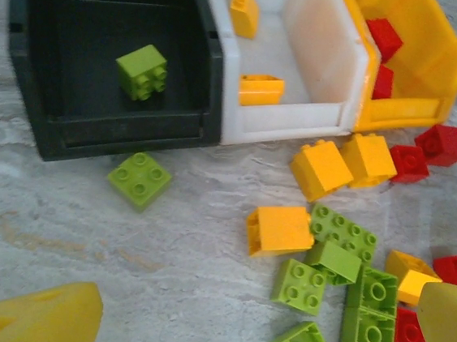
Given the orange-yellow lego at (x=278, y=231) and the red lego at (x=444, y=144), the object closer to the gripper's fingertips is the orange-yellow lego.
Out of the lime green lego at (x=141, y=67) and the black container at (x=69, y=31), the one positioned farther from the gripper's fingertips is the black container.
